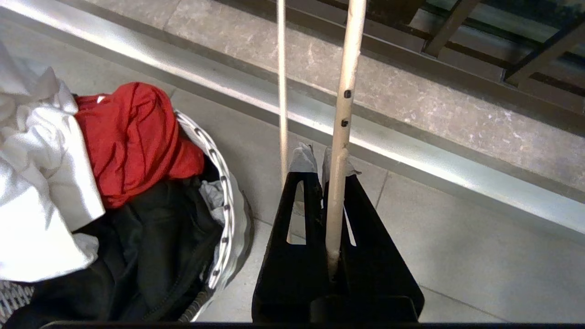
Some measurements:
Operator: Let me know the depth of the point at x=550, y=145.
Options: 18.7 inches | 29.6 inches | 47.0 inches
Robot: 18.7 inches
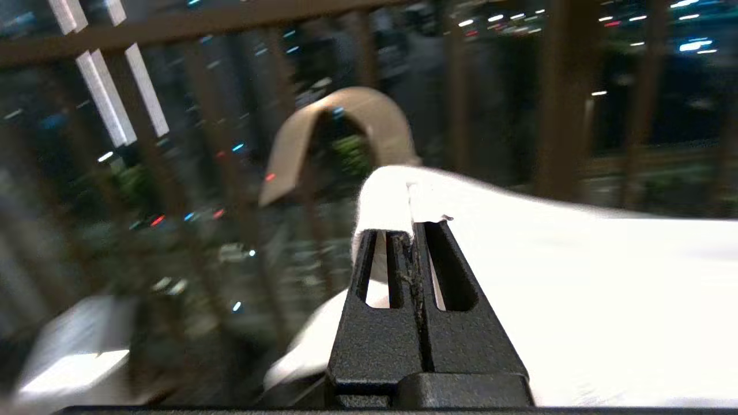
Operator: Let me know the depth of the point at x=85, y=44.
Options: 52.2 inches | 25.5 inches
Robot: 25.5 inches
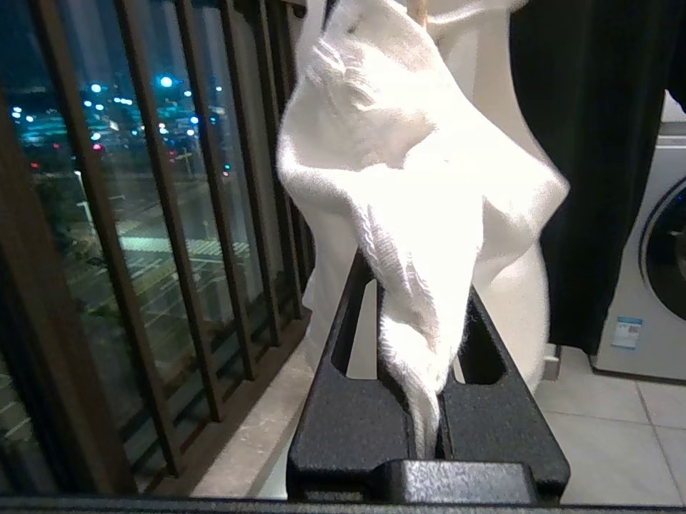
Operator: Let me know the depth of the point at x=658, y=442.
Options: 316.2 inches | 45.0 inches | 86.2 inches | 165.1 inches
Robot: 45.0 inches
